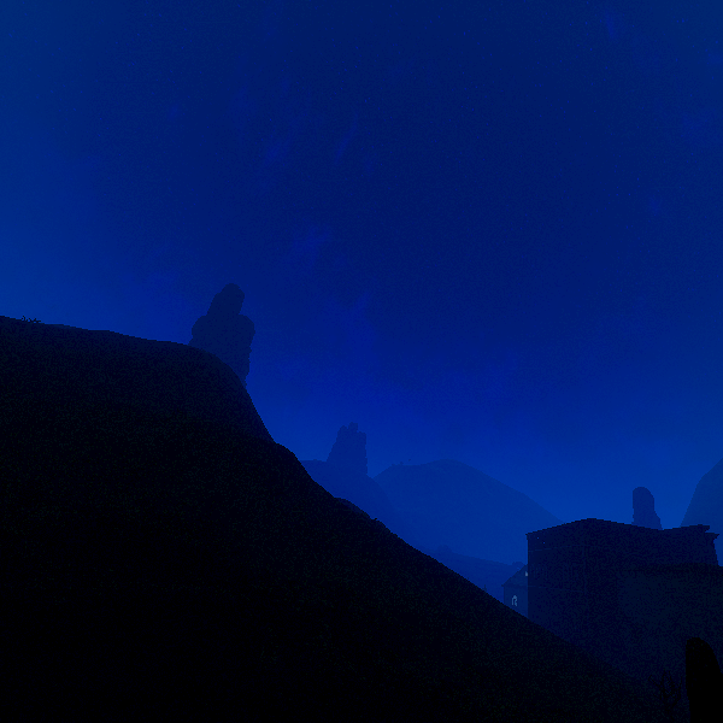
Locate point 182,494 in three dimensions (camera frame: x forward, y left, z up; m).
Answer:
(18.65, 8.59, -6.40)

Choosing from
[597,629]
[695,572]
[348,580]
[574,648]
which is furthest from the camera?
[597,629]

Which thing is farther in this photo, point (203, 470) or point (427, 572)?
point (427, 572)

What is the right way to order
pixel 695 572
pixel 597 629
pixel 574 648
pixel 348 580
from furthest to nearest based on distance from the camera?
pixel 597 629 → pixel 695 572 → pixel 574 648 → pixel 348 580

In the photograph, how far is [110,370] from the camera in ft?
103

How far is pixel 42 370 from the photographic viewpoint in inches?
1012

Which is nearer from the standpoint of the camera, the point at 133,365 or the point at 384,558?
the point at 384,558

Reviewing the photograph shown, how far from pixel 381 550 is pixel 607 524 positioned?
25.1 metres

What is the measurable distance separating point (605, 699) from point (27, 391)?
3361 centimetres

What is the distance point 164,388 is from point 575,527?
41418 millimetres

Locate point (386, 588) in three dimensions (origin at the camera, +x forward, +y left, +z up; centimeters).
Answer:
(2249, -145, -1327)

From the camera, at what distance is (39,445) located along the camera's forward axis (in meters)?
17.3

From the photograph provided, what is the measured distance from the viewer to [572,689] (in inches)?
687

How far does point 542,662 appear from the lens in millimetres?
20081

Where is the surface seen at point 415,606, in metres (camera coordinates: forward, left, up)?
(20.44, -2.85, -13.03)

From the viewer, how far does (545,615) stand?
42702 millimetres

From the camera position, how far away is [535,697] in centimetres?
1562

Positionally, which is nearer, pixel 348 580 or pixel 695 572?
pixel 348 580

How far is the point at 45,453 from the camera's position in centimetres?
1695

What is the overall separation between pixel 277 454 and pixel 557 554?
111ft

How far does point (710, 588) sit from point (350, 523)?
24120 millimetres

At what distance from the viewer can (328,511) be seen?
27647 mm

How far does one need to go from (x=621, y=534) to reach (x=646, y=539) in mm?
2308
